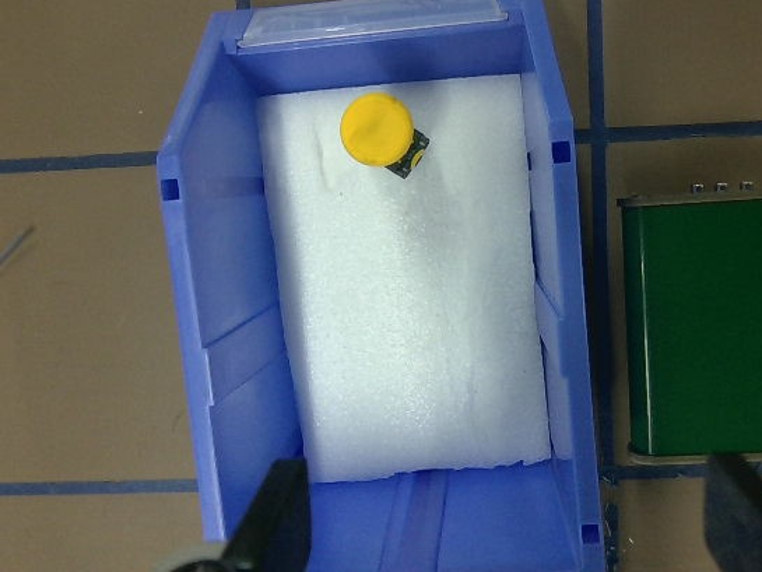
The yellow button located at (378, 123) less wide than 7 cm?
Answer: Yes
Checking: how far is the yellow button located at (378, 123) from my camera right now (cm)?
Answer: 33.6 cm
